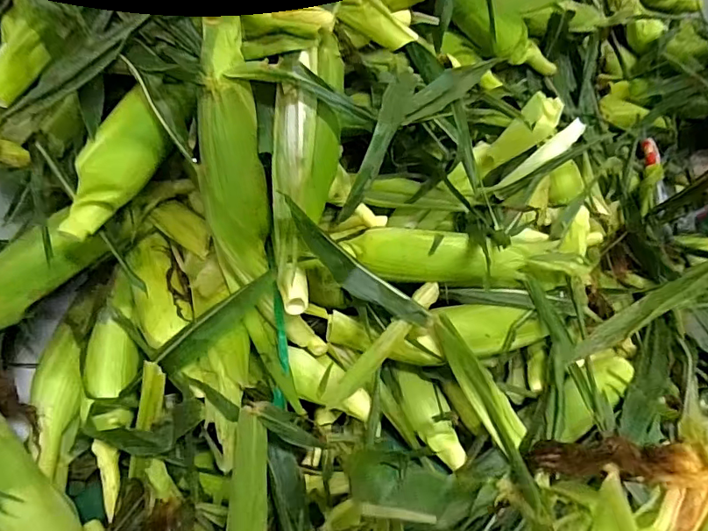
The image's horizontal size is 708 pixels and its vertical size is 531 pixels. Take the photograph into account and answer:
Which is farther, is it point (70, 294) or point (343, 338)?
point (70, 294)

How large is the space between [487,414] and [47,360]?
0.48m

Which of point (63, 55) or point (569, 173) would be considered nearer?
point (63, 55)

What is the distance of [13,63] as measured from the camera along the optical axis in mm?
446

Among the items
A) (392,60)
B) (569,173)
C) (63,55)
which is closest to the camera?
(63,55)

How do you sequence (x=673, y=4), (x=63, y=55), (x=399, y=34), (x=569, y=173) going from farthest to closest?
(x=673, y=4) > (x=569, y=173) > (x=399, y=34) > (x=63, y=55)

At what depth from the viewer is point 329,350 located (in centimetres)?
55.4

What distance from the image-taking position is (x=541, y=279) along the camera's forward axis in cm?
59.0

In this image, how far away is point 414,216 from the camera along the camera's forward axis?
61.5cm

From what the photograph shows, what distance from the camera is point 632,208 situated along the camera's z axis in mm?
761

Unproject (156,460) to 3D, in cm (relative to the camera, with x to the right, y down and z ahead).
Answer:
(-20.1, 19.8, 50.1)

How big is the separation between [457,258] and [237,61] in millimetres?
299

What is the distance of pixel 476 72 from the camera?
554 mm

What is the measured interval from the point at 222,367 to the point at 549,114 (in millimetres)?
560

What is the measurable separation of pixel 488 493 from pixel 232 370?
26.2 centimetres

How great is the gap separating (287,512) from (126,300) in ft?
0.92

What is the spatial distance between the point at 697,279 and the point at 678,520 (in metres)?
0.33

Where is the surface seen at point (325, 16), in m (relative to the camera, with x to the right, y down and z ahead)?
(-0.025, -0.221, 0.441)

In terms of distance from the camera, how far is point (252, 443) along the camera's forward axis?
1.481 feet

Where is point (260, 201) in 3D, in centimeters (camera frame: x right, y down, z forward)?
(-8.8, -6.0, 46.7)

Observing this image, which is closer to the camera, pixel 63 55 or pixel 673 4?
pixel 63 55

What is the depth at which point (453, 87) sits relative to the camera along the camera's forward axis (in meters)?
0.53

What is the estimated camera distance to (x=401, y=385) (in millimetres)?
575
